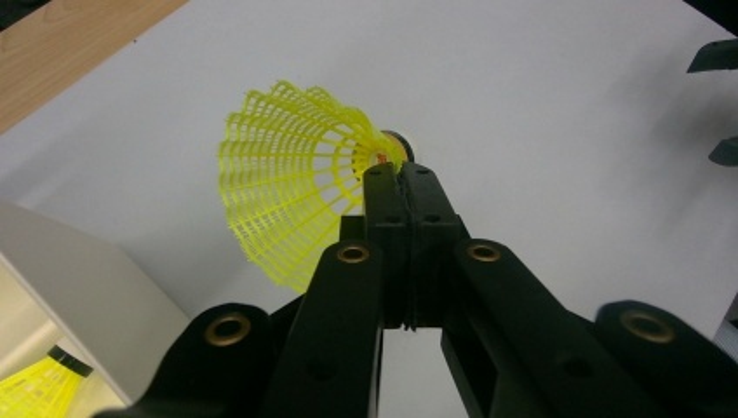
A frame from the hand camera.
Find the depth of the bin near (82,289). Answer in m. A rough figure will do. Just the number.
0.15
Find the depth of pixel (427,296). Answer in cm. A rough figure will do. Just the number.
9
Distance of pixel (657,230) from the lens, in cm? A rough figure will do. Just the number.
31
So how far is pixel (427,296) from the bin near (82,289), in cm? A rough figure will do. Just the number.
14
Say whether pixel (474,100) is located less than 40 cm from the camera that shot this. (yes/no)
yes
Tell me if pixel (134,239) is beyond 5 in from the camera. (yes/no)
yes
